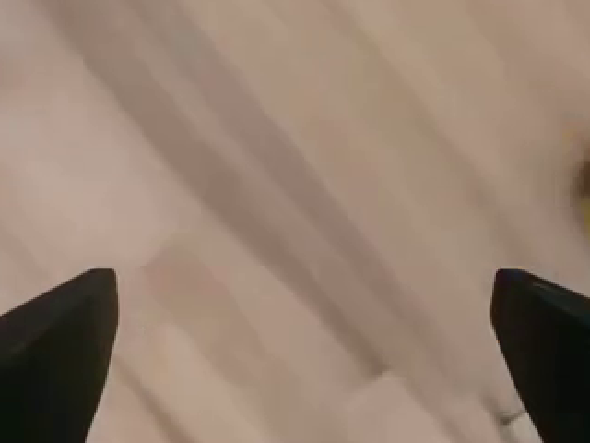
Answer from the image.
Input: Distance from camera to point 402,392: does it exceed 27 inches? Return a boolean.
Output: False
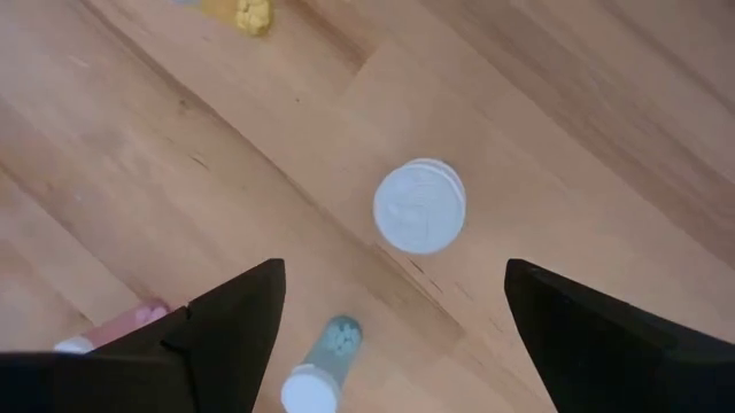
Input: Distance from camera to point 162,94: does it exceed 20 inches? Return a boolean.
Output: False
